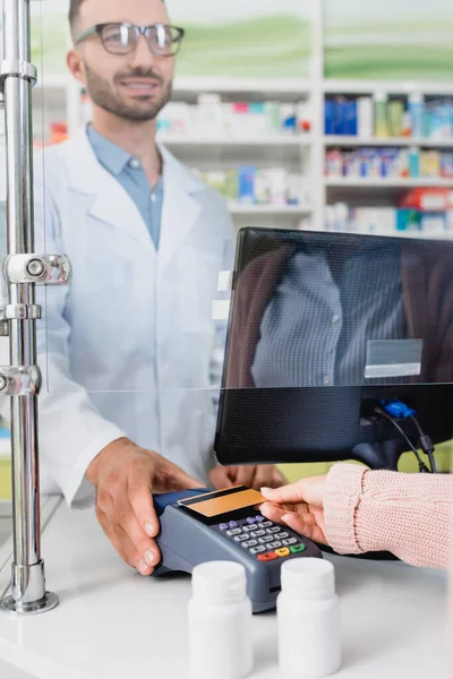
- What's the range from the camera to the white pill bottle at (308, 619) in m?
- approximately 0.86 m
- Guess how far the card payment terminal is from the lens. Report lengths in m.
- approximately 0.99 m
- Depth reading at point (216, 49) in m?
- approximately 1.37 m
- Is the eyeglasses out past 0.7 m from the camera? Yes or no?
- yes
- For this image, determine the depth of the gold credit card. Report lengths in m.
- approximately 1.07 m
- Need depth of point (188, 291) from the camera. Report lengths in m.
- approximately 1.37 m
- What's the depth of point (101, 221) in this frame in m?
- approximately 1.34 m
